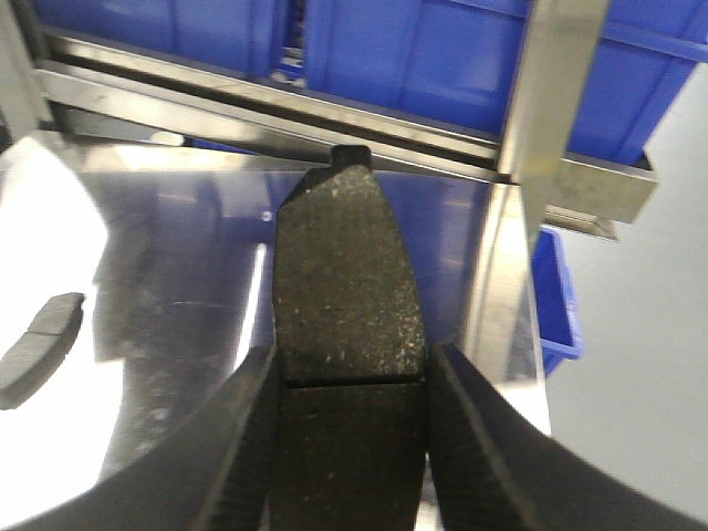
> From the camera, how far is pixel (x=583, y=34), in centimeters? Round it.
52
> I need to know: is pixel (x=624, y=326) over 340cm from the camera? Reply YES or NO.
NO
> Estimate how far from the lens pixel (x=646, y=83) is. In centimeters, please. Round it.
63
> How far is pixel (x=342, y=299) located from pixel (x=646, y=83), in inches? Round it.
25
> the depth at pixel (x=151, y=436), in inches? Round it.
15
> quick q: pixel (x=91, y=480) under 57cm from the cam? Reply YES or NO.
YES
